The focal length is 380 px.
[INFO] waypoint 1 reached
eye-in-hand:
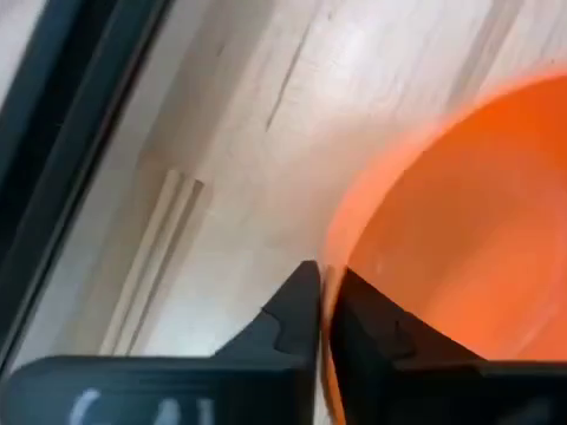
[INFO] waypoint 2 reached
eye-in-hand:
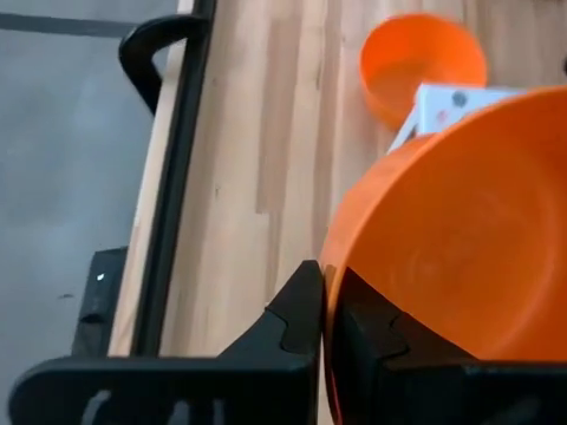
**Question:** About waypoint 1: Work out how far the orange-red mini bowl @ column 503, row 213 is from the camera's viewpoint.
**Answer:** 5.3 inches

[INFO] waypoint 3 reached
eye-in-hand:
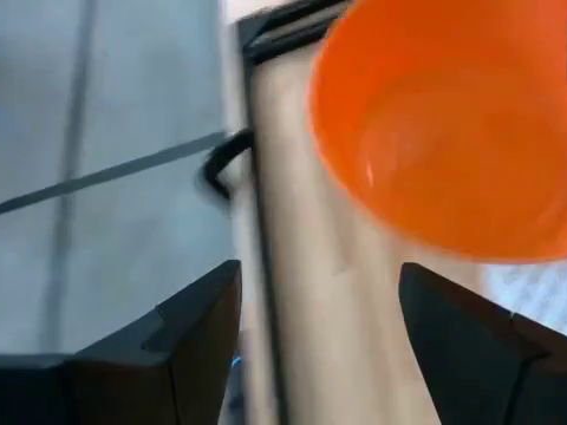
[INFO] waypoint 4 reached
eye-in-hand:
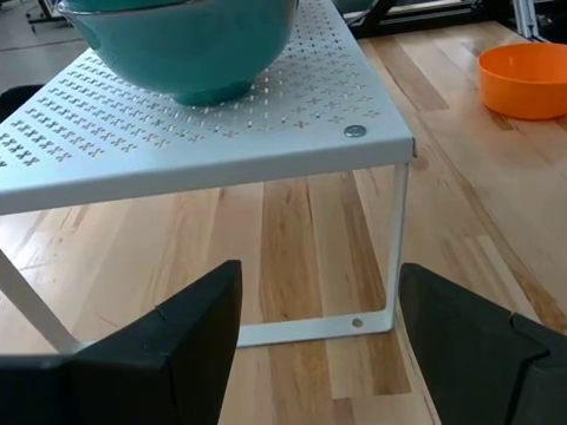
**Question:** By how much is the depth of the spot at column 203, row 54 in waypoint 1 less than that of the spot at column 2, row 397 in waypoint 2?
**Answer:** 40.3 inches

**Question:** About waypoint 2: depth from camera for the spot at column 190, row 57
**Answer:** 16.1 inches

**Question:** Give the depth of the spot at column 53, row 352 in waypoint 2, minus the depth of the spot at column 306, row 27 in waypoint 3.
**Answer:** 24.7 inches

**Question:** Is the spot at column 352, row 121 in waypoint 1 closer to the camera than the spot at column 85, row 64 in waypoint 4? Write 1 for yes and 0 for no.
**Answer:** 1

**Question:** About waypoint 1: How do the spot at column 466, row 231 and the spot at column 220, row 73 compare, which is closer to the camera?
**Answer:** the spot at column 220, row 73

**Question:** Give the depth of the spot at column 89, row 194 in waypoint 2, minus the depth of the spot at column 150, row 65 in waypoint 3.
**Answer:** -29.9 inches

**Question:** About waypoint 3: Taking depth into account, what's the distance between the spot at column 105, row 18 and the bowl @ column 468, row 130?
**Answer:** 108.5 inches

